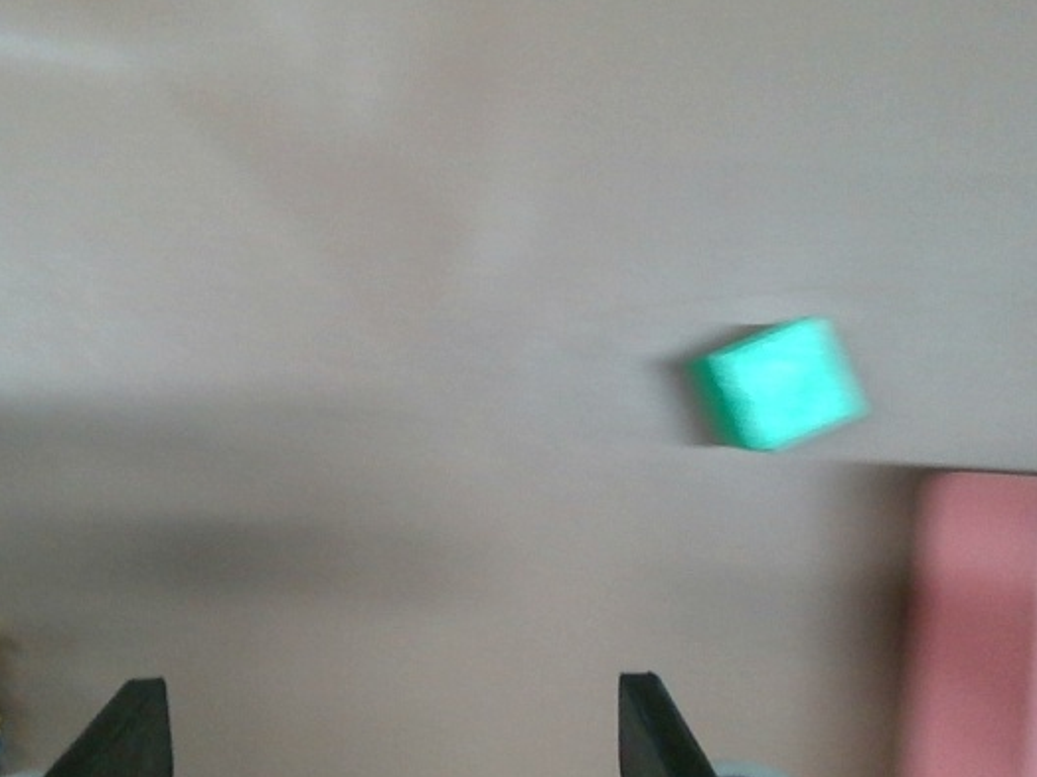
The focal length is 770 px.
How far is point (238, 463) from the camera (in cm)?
39.2
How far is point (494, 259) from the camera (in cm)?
38.4
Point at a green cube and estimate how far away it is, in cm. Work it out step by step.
Location: (781, 386)
Opposite edges: (757, 335), (800, 439)
Size in pixels = sqrt((800 - 757)**2 + (439 - 335)**2) = 113 px
Physical size ~ 5.2 cm
Distance from the camera = focal length * physical size / size in pixels = 770 * 5.2 / 113 = 35.4 cm
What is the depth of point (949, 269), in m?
0.379
